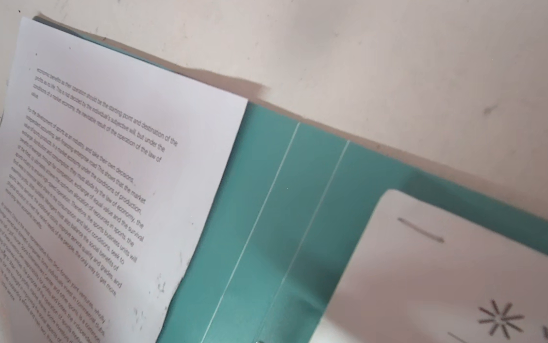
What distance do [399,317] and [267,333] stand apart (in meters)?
0.048

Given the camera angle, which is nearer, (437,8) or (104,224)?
(437,8)

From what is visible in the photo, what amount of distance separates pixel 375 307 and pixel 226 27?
12.7 centimetres

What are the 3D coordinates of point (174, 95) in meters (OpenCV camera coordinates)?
(-0.051, -0.036, 0.162)

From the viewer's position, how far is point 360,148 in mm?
125

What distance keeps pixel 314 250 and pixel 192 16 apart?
0.123 m

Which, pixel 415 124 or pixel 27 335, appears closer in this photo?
pixel 415 124

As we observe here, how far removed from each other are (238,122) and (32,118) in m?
0.174

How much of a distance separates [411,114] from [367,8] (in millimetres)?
42

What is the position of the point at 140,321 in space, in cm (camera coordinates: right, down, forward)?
(-6.7, 7.1, 15.3)

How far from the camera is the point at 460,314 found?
0.107 meters

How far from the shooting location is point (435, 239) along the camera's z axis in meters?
0.111

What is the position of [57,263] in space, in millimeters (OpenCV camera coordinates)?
(-136, 54, 184)

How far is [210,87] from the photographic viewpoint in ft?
0.504

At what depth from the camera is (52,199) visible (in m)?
0.194

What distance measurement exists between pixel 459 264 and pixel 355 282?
31 millimetres

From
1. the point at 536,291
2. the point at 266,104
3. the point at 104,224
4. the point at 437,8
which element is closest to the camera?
the point at 536,291

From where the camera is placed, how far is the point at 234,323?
0.134 meters

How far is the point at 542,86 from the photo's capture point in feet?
0.360

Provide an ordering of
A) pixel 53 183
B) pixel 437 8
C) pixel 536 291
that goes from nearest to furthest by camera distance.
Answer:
pixel 536 291 → pixel 437 8 → pixel 53 183

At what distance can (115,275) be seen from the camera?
164 mm

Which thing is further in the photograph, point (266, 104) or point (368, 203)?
point (266, 104)

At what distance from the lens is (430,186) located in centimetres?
11.6
